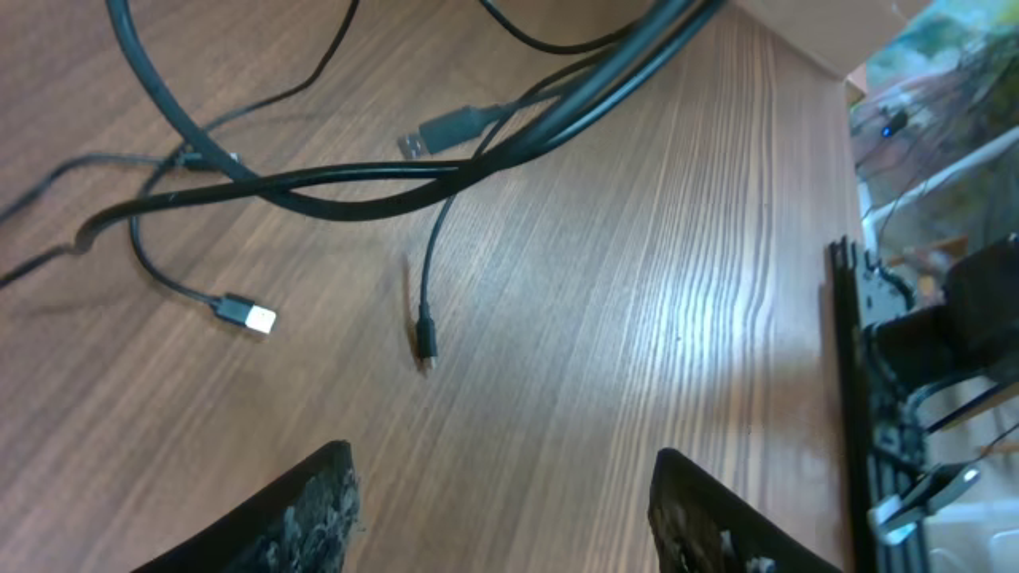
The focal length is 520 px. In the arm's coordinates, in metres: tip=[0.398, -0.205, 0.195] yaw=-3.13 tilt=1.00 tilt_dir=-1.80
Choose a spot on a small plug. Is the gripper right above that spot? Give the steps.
Small plug: at (234, 309)
Where the gripper would land: (366, 532)
Error right in the picture ≈ -0.088 m
Error up in the picture ≈ 0.109 m
Picture right, in the arm's axes = (cos(yaw), sin(yaw)) = (cos(-3.13), sin(-3.13)) = (-1.000, -0.012)
Picture up, in the arm's axes = (-sin(yaw), cos(yaw)) = (0.012, -1.000)
Move = error right × picture right + error up × picture up = -0.088 × (-1.000, -0.012) + 0.109 × (0.012, -1.000) = (0.089, -0.108) m
New position = tip + move = (0.398, -0.205) + (0.089, -0.108) = (0.487, -0.313) m
Distance to move = √(0.089² + (-0.108)²) = 0.140 m
Lined up (within 0.02 m)? 0.140 ≥ 0.02, so no
